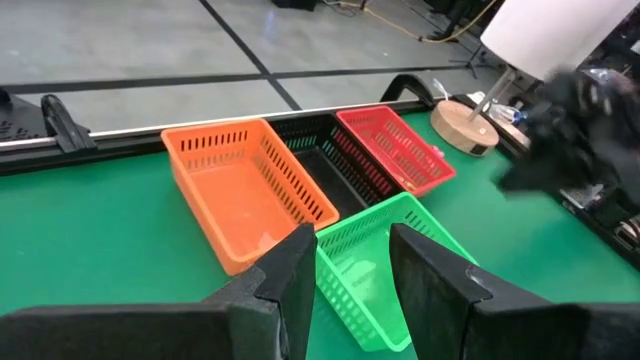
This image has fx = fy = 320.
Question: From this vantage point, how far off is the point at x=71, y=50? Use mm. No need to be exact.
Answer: 1579 mm

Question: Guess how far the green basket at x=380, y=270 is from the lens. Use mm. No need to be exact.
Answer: 354 mm

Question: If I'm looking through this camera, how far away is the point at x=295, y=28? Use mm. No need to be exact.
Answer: 2630 mm

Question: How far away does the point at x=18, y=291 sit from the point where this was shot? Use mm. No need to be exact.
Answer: 229 mm

